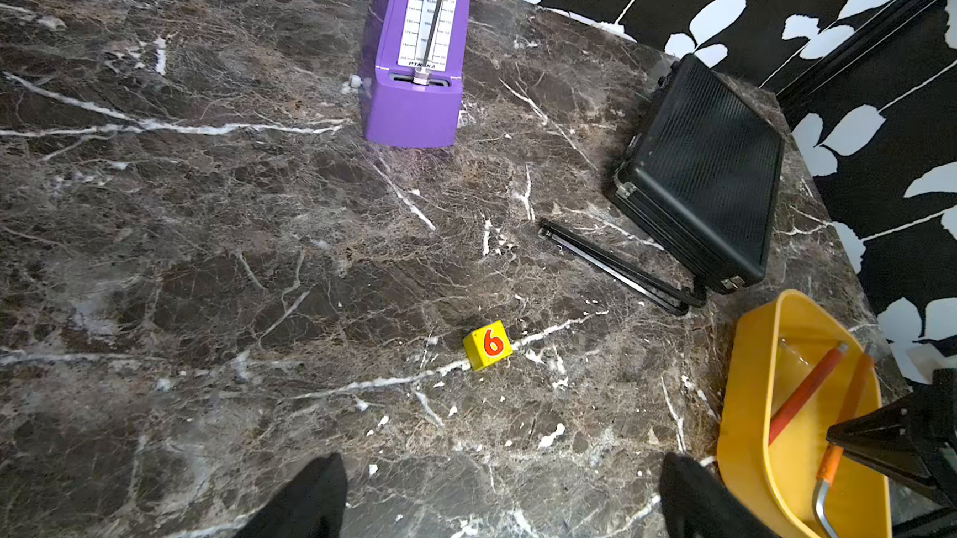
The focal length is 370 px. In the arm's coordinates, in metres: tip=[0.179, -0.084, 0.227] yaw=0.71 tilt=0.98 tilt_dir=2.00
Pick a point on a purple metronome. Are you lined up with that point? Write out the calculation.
Purple metronome: pixel (419, 4)
Going straight down, the gripper lands at: (398, 463)
Gap right in the picture ≈ -0.039 m (as if seen from straight overhead; perspective puts the point's pixel right of the landing spot)
Gap up in the picture ≈ 0.294 m
Picture right, in the arm's axes = (cos(yaw), sin(yaw)) = (cos(0.71), sin(0.71)) = (0.758, 0.652)
Picture up, in the arm's axes = (-sin(yaw), cos(yaw)) = (-0.652, 0.758)
Move = gap right × picture right + gap up × picture up = -0.039 × (0.758, 0.652) + 0.294 × (-0.652, 0.758) = (-0.221, 0.197) m
New position = tip + move = (0.179, -0.084) + (-0.221, 0.197) = (-0.042, 0.113) m
Distance to move = √((-0.221)² + 0.197²) = 0.296 m
Lined up (within 0.02 m)? 0.296 ≥ 0.02, so no
